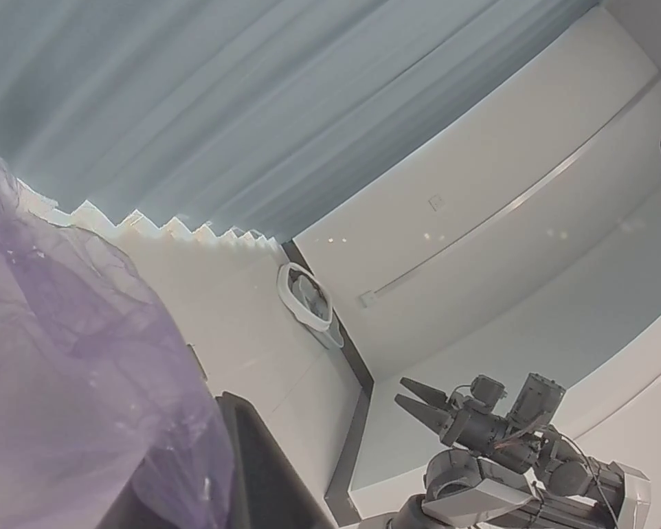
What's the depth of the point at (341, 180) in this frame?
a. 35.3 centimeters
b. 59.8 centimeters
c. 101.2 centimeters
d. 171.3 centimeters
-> d
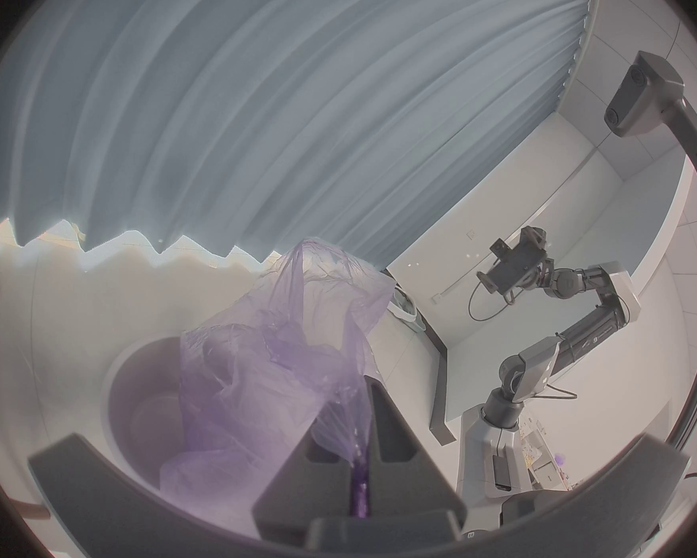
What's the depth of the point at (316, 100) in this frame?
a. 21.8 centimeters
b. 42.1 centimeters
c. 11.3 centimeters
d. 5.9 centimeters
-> b
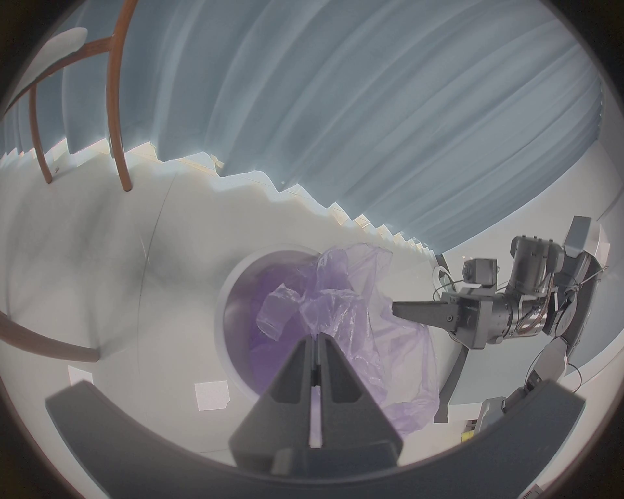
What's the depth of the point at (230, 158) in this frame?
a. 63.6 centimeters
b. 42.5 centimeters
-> b
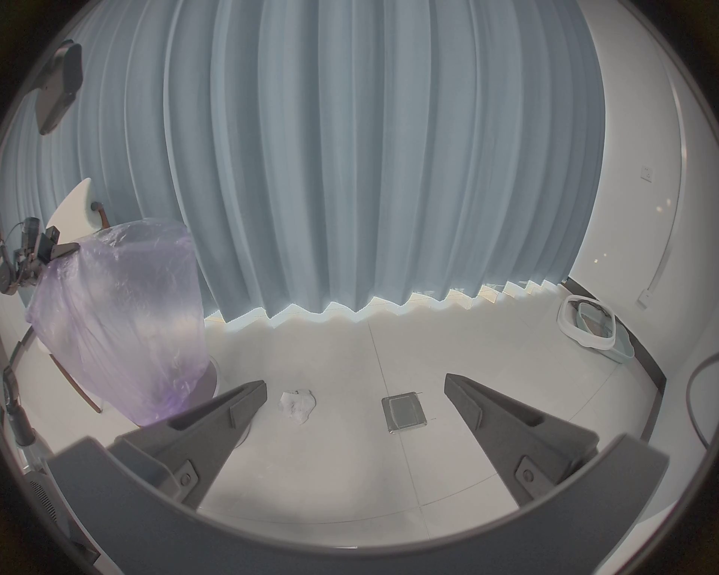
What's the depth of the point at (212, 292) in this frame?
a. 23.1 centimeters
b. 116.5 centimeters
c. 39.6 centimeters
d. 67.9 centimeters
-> d
